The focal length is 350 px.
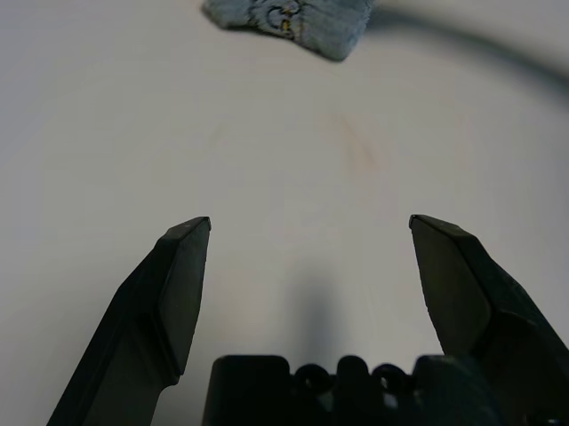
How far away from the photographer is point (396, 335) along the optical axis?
0.177 metres

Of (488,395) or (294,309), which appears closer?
(488,395)

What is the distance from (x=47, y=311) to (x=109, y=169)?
0.289 ft

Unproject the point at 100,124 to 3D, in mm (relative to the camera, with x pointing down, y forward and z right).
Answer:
(-59, 228, -120)

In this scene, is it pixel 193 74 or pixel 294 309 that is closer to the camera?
pixel 294 309

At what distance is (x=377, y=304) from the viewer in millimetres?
185

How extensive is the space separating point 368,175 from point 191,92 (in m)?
0.144

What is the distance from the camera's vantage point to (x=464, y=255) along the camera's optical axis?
0.284 feet

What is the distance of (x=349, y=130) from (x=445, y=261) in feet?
0.624

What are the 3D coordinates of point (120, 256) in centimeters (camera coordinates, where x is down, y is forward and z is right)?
(2.2, 17.8, -8.3)

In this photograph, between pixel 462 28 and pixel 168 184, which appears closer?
pixel 168 184

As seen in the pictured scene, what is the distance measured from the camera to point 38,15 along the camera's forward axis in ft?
0.942

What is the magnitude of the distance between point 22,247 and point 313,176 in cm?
16.6

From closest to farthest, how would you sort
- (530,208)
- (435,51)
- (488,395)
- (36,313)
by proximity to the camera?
(488,395), (36,313), (530,208), (435,51)

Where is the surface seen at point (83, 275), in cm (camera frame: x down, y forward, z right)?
(3.0, 16.9, -9.7)

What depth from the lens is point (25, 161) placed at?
0.660ft

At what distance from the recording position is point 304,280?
18.7 centimetres

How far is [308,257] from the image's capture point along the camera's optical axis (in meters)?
0.196

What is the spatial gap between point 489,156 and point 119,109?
28.0cm

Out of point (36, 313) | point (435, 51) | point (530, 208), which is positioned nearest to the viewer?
point (36, 313)

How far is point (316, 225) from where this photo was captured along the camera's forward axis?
21.0 cm

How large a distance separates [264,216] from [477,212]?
0.147m

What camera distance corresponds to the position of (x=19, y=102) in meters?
0.227
